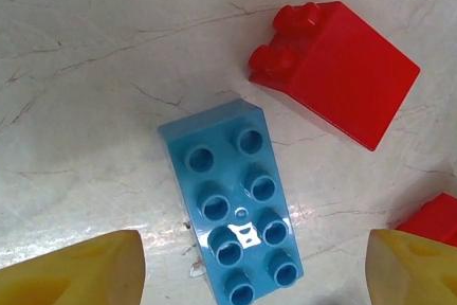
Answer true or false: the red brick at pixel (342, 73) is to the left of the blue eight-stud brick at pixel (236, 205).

false

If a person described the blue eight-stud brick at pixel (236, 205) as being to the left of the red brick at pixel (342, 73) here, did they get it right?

yes

